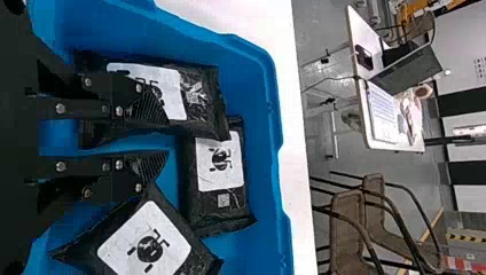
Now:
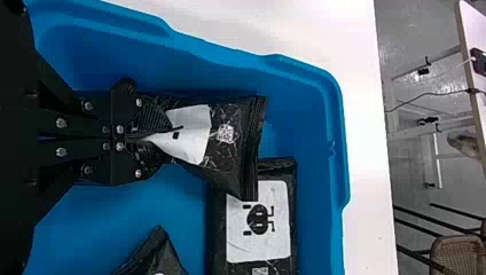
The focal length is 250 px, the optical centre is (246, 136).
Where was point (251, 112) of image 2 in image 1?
[212, 79]
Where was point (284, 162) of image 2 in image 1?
[234, 118]
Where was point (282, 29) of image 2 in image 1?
[225, 13]
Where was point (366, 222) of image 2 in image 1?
[291, 171]
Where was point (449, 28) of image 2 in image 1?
[341, 26]
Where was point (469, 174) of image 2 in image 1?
[355, 146]
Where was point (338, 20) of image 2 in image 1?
[266, 10]
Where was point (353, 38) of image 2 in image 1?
[278, 27]
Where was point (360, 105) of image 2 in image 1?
[284, 82]
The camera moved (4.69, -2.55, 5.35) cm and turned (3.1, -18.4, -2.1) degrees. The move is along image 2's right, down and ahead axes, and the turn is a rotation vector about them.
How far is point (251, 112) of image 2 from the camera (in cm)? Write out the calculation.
Match in image 1: (212, 79)
Lens distortion: small
With the camera's turn undone = (212, 79) rotated by (-3.1, 18.4, 2.1) degrees = (295, 93)
Shift in x = 295 - 251 = 44 px
Pixels from centre = 295 - 246 = 49 px
Depth = (focal length * move right - pixels from centre * move ahead) / shift = (250 * 4.69 - 49 * 5.35) / 44 = (1172.5 - 262.15) / 44 = 910.35 / 44 = 20.7 cm
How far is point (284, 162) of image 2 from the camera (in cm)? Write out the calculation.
Match in image 1: (234, 118)
Lens distortion: small
With the camera's turn undone = (234, 118) rotated by (-3.1, 18.4, 2.1) degrees = (316, 132)
Shift in x = 316 - 284 = 32 px
Pixels from centre = 316 - 246 = 70 px
Depth = (focal length * move right - pixels from centre * move ahead) / shift = (250 * 4.69 - 70 * 5.35) / 32 = (1172.5 - 374.5) / 32 = 798 / 32 = 24.9 cm
